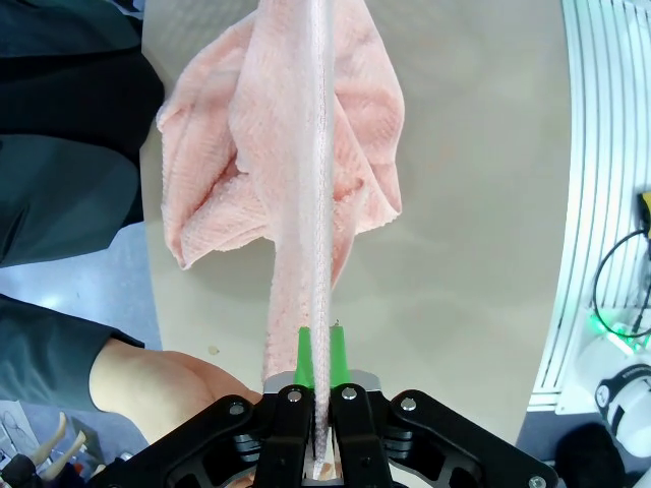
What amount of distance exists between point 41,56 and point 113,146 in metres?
0.168

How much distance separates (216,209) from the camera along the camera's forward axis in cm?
41.4

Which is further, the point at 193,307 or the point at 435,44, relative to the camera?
the point at 193,307

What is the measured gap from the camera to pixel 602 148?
1.619 feet

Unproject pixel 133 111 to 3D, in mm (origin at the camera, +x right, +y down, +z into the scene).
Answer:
(-262, -191, 438)

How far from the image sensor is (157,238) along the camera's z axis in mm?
524

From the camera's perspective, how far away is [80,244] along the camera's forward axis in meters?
0.467

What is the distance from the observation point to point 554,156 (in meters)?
0.388

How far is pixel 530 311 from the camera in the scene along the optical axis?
441mm

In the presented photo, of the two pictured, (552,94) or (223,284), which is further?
(223,284)

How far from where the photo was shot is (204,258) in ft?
1.690

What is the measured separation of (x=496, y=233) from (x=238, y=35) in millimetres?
423

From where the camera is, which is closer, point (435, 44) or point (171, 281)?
point (435, 44)

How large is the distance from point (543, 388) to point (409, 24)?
0.690m

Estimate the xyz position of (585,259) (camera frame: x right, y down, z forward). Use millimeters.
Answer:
(467, 17, 545)

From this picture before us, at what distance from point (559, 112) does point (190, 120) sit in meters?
0.469

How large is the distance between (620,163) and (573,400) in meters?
0.474

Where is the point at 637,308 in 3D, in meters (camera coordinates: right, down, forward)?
(0.616, 0.115, 0.532)

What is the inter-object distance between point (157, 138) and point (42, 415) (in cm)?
304.5

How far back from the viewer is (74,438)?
2129 mm

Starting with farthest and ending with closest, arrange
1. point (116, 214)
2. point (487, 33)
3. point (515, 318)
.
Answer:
point (116, 214) > point (515, 318) > point (487, 33)

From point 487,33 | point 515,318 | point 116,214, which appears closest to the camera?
point 487,33

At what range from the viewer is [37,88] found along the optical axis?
0.934 feet
